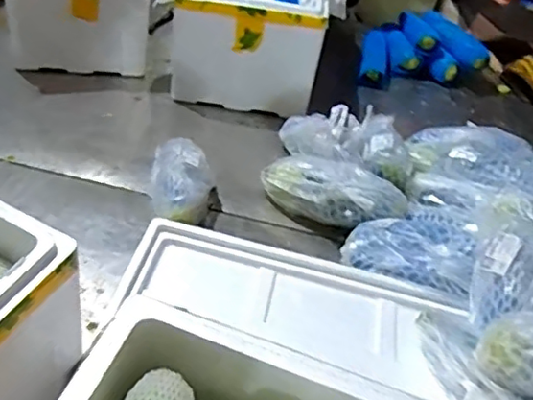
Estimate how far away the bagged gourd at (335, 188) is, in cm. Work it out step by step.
Endpoints: (261, 177), (408, 211)
Actual span ≈ 25.4 cm
Span in the image = √((408 - 261)² + (211 - 177)²) = 151 px
Focal length ≈ 600 px
Distance = focal length · actual span / span in the image = 600 · 25.4 / 151 = 100.9 cm
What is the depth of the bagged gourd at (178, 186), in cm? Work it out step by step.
Endpoints: (181, 137), (181, 222)
Actual span ≈ 14.2 cm
Span in the image = 222 - 137 = 85 px
Distance = focal length · actual span / span in the image = 600 · 14.2 / 85 = 100.2 cm
